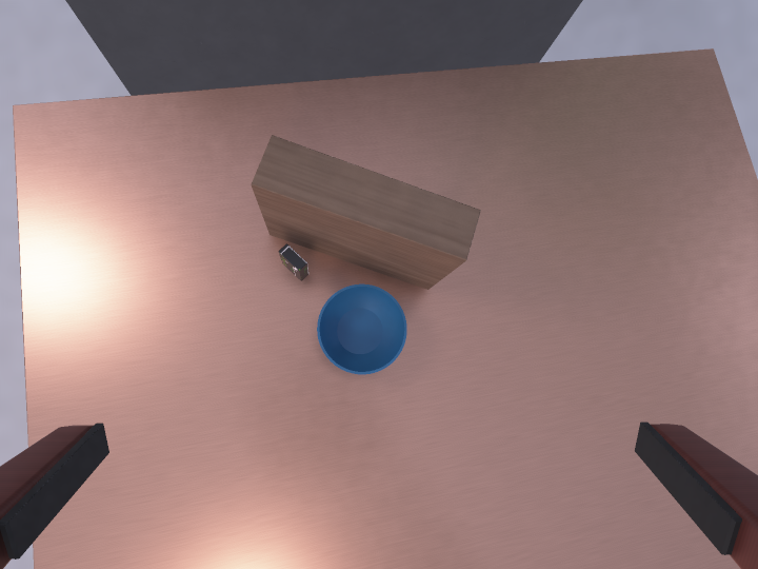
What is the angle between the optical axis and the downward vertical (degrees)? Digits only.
13
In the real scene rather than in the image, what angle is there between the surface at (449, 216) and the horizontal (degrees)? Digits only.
0
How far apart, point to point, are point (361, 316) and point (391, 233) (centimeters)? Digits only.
14.7
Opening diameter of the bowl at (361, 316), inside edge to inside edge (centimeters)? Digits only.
8.8
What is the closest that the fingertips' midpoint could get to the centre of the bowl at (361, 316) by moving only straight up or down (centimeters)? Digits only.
6.4
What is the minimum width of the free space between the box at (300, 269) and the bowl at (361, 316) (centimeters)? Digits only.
3.8
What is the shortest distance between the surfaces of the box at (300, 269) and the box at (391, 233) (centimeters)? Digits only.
1.6
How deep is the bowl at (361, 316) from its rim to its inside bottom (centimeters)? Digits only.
3.0
